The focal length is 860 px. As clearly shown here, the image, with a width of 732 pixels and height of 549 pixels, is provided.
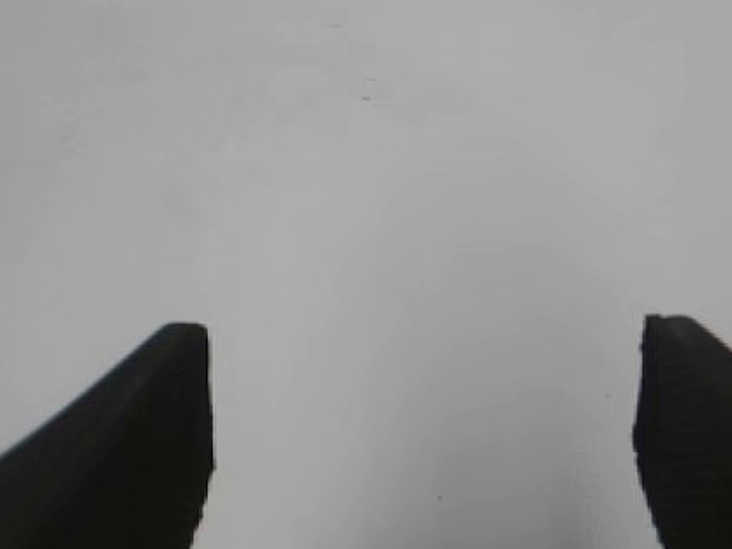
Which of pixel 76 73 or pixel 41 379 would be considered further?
pixel 76 73

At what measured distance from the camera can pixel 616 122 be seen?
44.9cm

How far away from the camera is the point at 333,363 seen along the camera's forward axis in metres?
0.385

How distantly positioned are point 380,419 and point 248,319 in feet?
0.255

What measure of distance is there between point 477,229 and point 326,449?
12.9 centimetres

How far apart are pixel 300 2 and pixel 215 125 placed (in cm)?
10.6

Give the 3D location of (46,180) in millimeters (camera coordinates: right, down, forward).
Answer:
(-160, -48, 450)

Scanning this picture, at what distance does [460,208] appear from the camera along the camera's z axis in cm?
42.5

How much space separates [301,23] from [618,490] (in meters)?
0.314

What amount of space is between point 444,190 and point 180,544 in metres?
0.334

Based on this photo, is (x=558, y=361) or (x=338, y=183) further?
(x=338, y=183)

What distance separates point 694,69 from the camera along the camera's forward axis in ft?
1.529

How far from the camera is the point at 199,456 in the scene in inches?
4.66

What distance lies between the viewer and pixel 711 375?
97 mm

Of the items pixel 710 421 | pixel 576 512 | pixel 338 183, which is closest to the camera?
pixel 710 421

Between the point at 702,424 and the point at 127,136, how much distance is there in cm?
41.1

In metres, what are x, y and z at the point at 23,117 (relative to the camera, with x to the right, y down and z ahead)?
(-0.182, -0.085, 0.475)

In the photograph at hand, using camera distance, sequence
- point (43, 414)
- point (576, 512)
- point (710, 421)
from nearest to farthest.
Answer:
point (710, 421) < point (576, 512) < point (43, 414)

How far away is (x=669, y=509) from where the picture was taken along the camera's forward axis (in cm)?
11.0

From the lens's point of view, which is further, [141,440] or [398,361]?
[398,361]

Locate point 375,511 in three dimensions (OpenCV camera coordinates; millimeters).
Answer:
(4, 92, 349)

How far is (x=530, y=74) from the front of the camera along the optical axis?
1.548 feet

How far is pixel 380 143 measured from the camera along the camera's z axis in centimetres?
45.2
